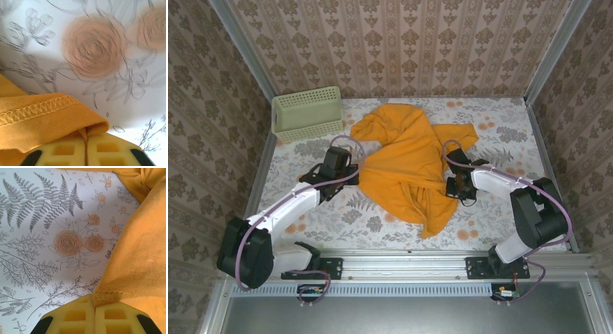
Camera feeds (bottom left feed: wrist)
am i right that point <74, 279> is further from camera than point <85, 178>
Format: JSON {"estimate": false}
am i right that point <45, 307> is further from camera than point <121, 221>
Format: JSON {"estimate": false}
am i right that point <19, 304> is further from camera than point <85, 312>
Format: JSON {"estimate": true}
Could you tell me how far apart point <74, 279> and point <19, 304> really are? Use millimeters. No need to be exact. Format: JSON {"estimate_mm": 77}
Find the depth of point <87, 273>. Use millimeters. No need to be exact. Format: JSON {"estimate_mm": 196}
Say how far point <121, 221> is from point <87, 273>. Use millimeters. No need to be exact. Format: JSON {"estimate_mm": 104}
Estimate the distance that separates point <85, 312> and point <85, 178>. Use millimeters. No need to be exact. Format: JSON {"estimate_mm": 227}
